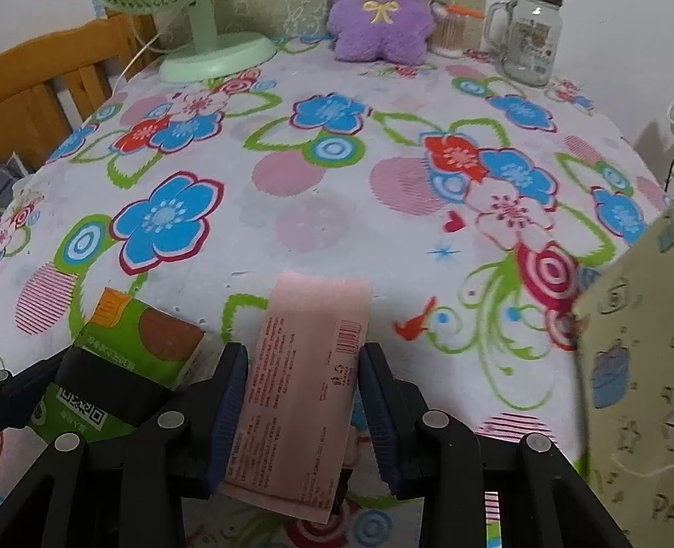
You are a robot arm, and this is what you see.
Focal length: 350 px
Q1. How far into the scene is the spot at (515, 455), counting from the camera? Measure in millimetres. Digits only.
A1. 70

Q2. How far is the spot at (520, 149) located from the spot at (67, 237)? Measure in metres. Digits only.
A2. 0.390

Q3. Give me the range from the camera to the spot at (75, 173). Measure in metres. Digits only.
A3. 0.260

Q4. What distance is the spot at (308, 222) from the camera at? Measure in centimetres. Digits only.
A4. 21.5

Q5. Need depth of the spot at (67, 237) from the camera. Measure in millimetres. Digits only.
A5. 210

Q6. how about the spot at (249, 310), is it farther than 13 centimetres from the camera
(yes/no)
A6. Yes

